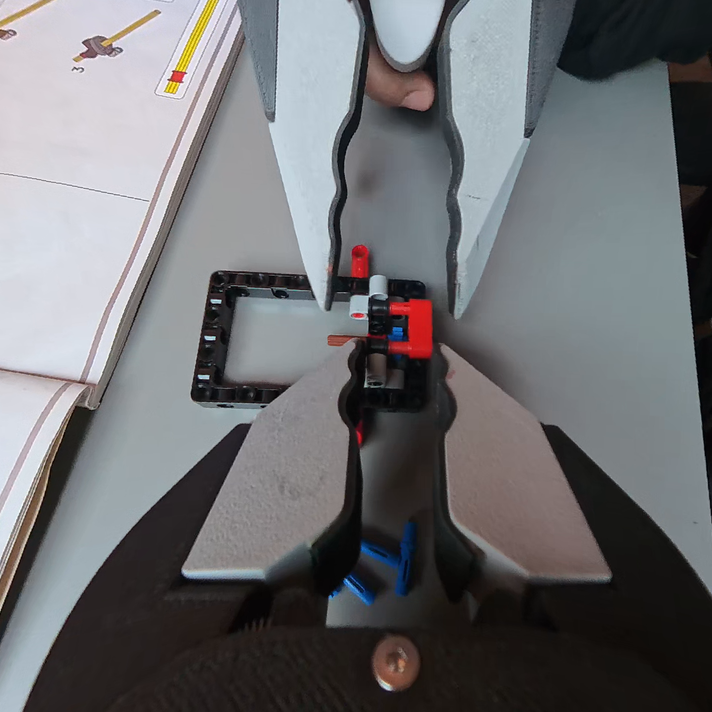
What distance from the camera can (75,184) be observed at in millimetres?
196

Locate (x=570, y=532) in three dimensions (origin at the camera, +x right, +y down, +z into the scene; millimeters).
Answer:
(38, 31, 64)

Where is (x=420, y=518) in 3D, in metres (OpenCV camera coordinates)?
(0.025, 0.061, 0.143)

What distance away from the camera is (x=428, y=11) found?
0.147m

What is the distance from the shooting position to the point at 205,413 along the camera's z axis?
16.0 centimetres

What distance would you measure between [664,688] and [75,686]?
74 mm

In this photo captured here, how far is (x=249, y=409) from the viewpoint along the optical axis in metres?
0.160

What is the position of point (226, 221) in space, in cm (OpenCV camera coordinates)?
(-5.7, -6.0, 19.6)

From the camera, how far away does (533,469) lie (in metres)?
0.077

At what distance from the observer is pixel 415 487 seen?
0.484 feet

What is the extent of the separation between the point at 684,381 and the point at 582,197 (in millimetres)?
106

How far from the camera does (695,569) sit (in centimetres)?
13.4

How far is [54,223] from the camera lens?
0.615 feet

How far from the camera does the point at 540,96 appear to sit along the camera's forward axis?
12.6 centimetres
